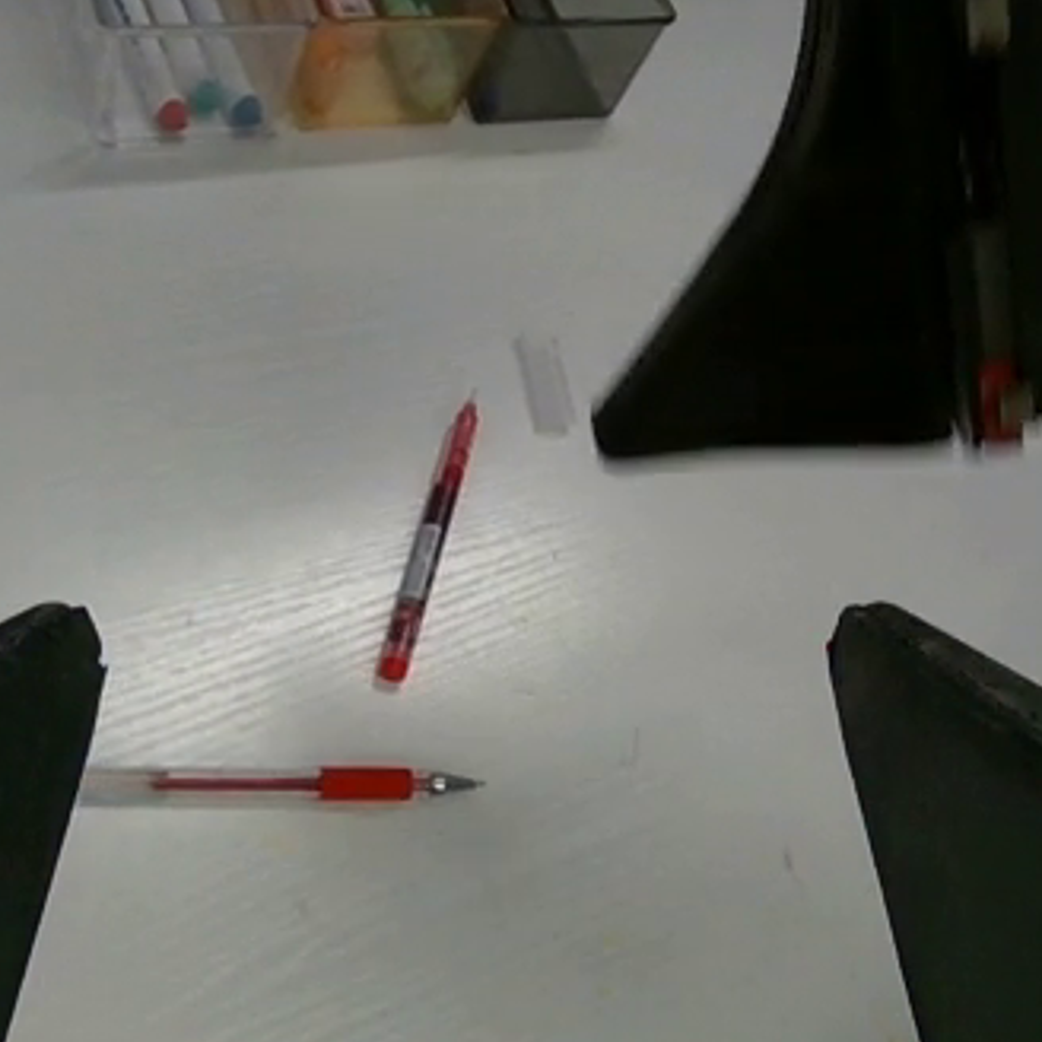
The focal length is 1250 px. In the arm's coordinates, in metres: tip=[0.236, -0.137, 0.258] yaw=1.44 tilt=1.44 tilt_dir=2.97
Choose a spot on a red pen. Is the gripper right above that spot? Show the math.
Red pen: pixel (433, 522)
Where the gripper would land: (213, 979)
Error right in the image ~ 0.057 m
Error up in the image ~ 0.155 m
Image right, in the arm's axes = (cos(yaw), sin(yaw)) = (cos(1.44), sin(1.44)) = (0.130, 0.991)
Image up, in the arm's axes = (-sin(yaw), cos(yaw)) = (-0.991, 0.130)
Move = error right * image right + error up * image up = 0.057 * (0.130, 0.991) + 0.155 * (-0.991, 0.130) = (-0.146, 0.077) m
Target = tip + move = (0.236, -0.137) + (-0.146, 0.077) = (0.090, -0.060) m
Distance to move = sqrt((-0.146)**2 + 0.077**2) = 0.165 m
Lined up (within 0.02 m)? 0.165 >= 0.02, so no
